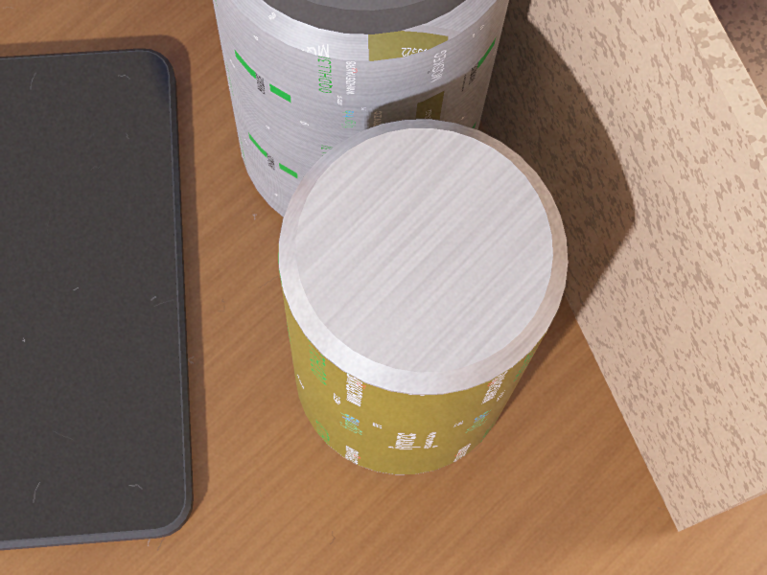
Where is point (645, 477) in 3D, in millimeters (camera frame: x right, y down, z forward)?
(80, 58, 413)

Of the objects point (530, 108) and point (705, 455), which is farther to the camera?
point (530, 108)

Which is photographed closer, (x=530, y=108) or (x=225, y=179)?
(x=530, y=108)

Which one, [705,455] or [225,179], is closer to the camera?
[705,455]

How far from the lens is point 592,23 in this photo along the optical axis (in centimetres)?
31.6

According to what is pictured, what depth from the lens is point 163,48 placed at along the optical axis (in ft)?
1.475

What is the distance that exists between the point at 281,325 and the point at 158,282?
4.0 centimetres

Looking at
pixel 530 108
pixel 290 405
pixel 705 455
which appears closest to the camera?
pixel 705 455

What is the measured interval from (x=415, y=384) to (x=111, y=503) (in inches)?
5.51

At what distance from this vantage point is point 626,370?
1.299 feet

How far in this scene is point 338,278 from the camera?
0.301m

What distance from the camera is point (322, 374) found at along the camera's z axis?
1.047 feet

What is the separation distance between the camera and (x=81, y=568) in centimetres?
40.0

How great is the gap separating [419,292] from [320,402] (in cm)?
6.7

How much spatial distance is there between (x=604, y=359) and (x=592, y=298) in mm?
24

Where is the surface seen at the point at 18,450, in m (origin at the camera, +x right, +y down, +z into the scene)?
(-0.109, 0.049, 0.401)

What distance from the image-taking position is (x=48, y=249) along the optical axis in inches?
16.52

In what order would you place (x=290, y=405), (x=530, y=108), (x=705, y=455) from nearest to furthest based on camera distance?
(x=705, y=455) < (x=530, y=108) < (x=290, y=405)

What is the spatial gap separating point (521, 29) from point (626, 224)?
0.064 meters

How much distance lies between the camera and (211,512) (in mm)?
406

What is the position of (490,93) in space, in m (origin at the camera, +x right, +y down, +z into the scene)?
(0.033, -0.061, 0.422)

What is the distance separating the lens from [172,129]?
433 mm

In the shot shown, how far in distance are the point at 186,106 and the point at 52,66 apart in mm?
45
